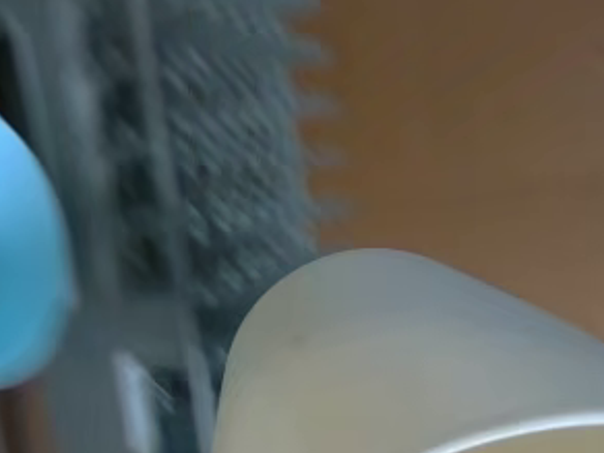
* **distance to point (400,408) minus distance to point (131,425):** -27.5 cm
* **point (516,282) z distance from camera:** 85.8 cm
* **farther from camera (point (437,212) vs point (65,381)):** point (437,212)
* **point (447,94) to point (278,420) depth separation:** 75.3 cm
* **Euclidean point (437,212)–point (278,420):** 79.7 cm
